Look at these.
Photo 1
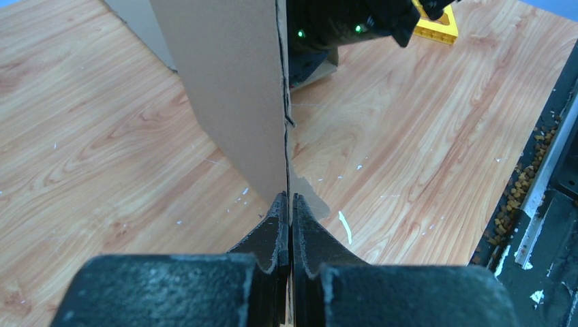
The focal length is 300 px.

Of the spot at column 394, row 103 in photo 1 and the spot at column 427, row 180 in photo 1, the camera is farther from the spot at column 394, row 103 in photo 1.
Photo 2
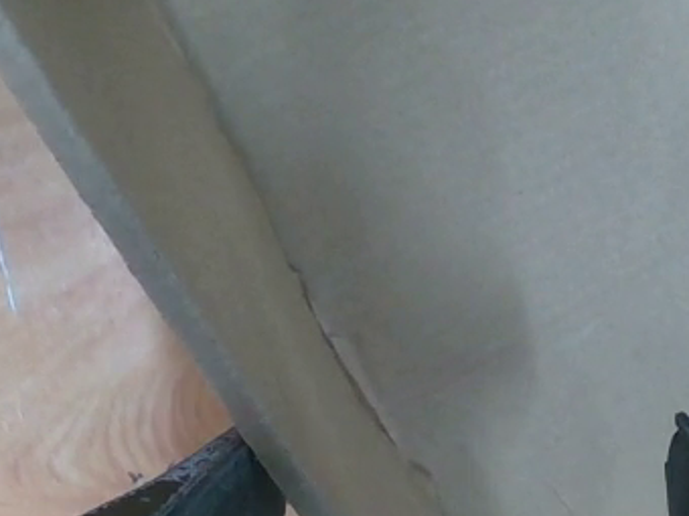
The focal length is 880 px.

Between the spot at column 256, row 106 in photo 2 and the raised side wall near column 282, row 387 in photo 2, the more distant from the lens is the spot at column 256, row 106 in photo 2.
